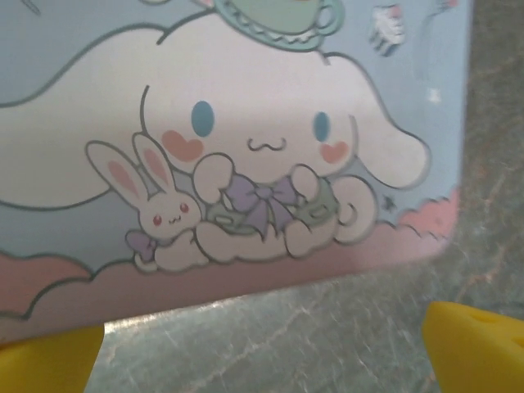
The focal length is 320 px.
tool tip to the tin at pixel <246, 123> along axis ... 1.0 centimeters
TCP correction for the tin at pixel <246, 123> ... left by 0.4 centimeters / up by 5.4 centimeters
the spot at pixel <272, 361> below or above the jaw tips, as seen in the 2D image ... below
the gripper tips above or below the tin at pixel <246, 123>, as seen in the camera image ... below
